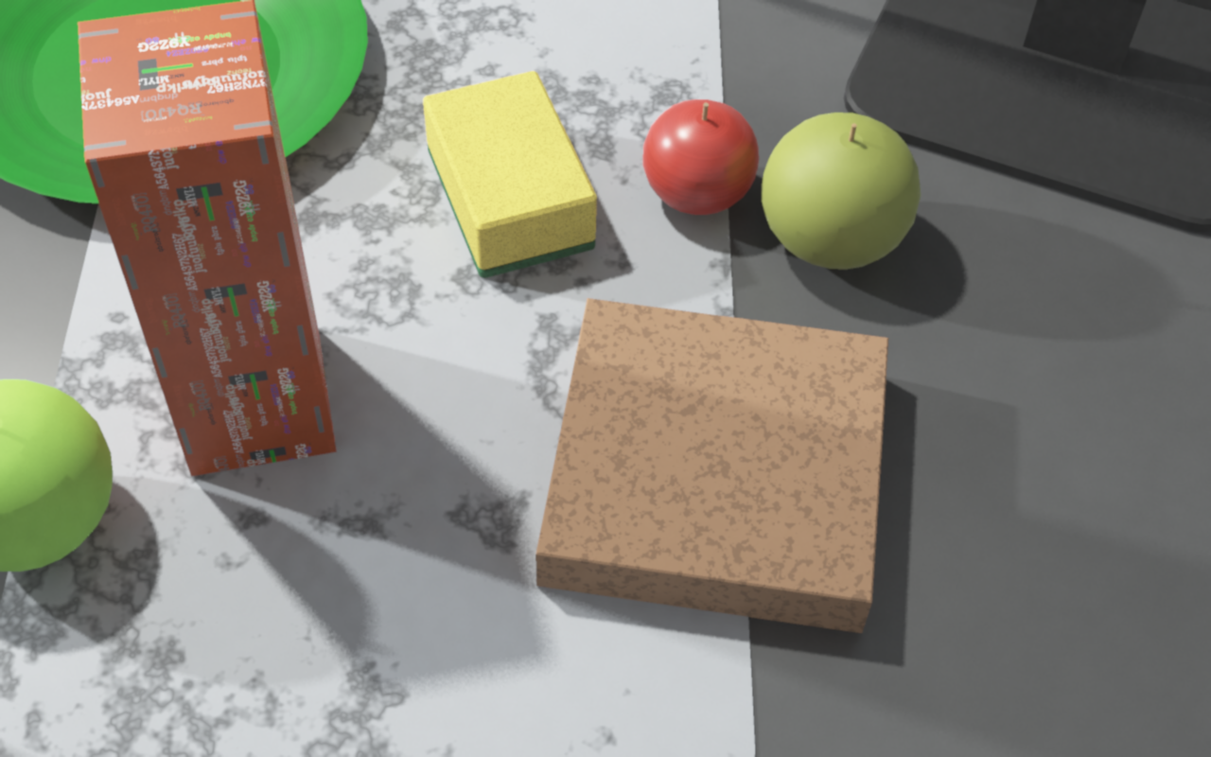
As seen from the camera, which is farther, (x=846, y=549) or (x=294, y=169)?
(x=294, y=169)

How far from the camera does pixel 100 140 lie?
600 mm

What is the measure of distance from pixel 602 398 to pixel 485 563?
0.092 meters

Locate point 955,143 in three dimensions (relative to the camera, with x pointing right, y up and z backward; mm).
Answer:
(188, 126, -889)

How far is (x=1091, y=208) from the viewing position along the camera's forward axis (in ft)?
2.879

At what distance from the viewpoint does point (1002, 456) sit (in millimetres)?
785

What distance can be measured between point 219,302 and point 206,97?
0.307ft

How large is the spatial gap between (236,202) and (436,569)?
200 millimetres

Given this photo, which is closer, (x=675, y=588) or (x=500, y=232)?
(x=675, y=588)

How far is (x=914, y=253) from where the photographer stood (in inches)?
33.73

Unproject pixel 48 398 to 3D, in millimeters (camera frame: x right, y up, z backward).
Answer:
(-238, -9, -706)

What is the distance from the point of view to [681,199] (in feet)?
2.751

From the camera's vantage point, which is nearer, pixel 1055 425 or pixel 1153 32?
pixel 1055 425

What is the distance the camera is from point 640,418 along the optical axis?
2.477 feet

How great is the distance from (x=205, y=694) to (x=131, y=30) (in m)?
0.277

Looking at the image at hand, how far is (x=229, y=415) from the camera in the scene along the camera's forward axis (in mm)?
734

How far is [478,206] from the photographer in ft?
2.668

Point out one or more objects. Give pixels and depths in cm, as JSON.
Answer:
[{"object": "sponge", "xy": [510, 173], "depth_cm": 82.7}]
